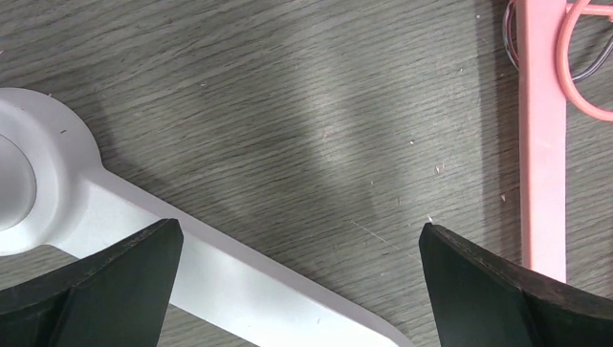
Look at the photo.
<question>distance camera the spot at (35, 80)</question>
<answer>about 6.1 inches</answer>
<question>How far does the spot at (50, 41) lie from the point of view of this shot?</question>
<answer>about 6.0 inches</answer>
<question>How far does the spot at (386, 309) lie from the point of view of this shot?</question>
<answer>about 7.5 inches</answer>
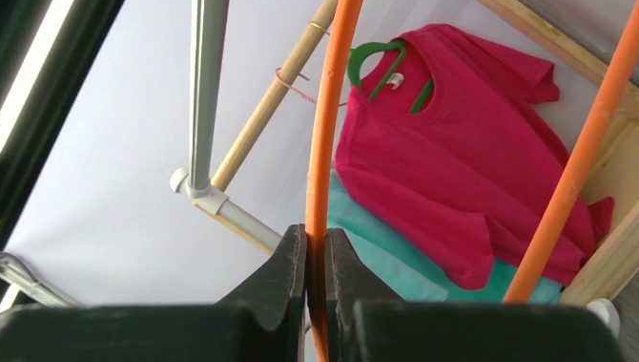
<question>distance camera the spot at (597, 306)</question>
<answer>about 21.1 inches</answer>
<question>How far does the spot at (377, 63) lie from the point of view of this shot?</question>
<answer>about 26.5 inches</answer>
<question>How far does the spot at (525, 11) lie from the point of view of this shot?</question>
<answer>about 23.4 inches</answer>
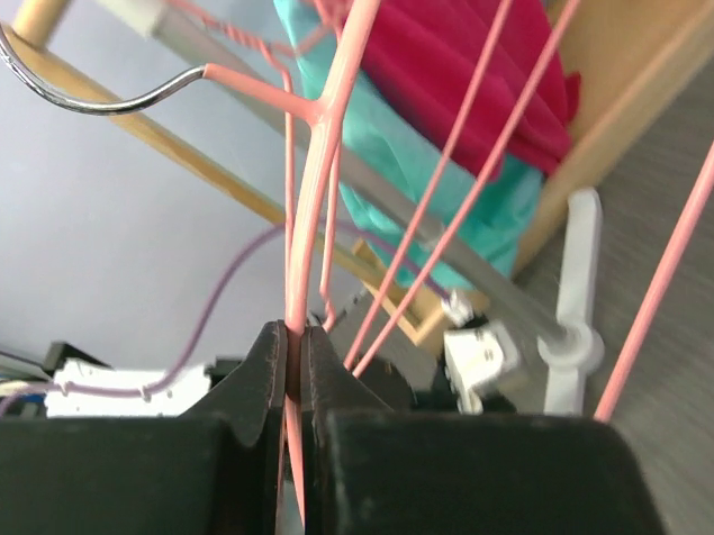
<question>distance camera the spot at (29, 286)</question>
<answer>about 25.8 inches</answer>
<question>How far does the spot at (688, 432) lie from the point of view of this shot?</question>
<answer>about 17.6 inches</answer>
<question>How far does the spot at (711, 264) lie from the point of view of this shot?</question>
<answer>about 19.5 inches</answer>
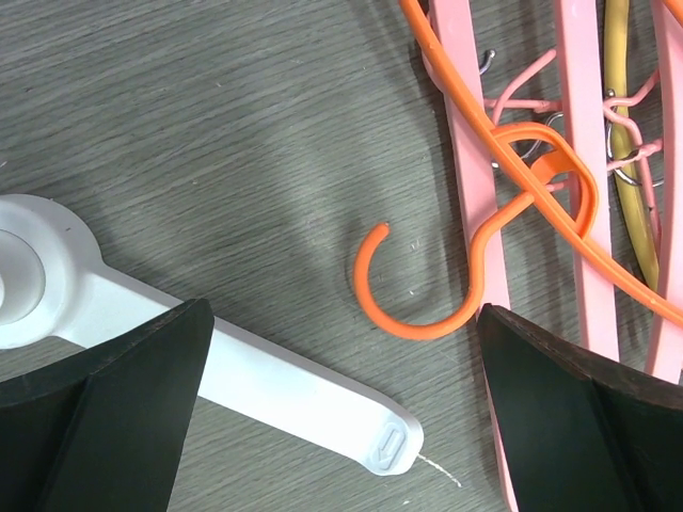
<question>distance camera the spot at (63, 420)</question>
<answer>about 2.9 inches</answer>
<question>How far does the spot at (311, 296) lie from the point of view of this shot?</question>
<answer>about 8.5 inches</answer>
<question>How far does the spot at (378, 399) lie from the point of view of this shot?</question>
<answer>about 8.4 inches</answer>
